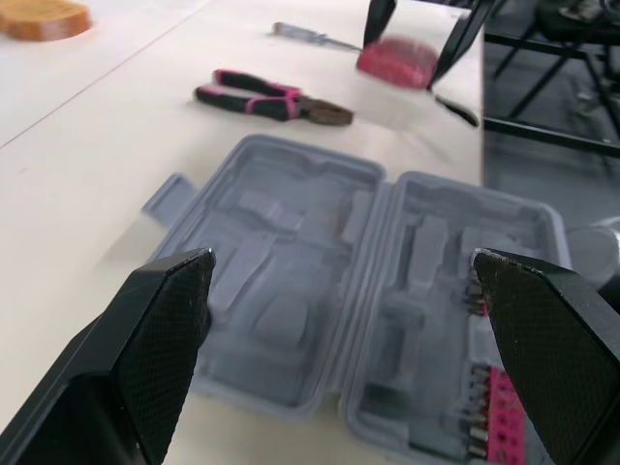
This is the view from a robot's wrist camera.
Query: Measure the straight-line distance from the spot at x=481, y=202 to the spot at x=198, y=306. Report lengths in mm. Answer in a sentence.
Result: The actual distance between the spot at x=481, y=202 and the spot at x=198, y=306 is close to 250 mm.
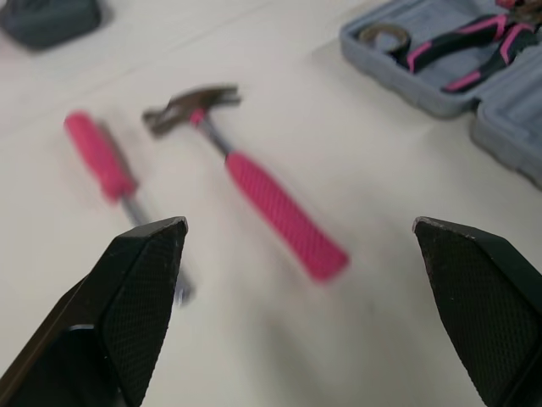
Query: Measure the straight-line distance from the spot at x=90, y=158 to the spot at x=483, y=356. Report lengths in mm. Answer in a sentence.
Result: The actual distance between the spot at x=90, y=158 and the spot at x=483, y=356 is close to 240 mm.
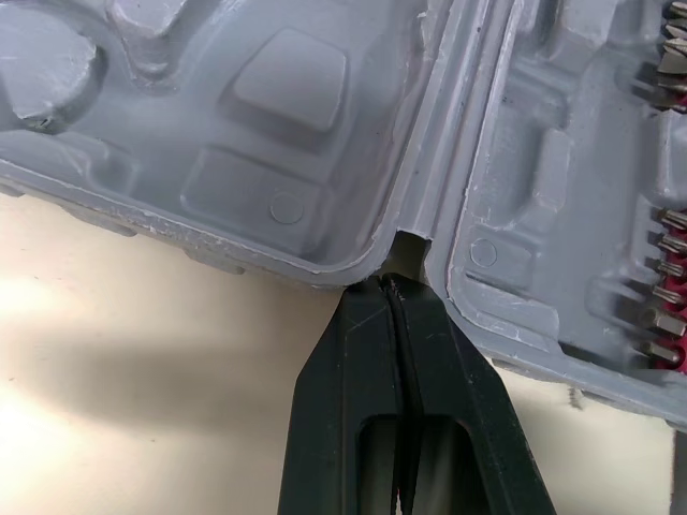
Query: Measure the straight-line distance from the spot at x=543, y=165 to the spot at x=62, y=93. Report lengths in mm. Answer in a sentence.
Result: The actual distance between the spot at x=543, y=165 and the spot at x=62, y=93 is close to 117 mm.
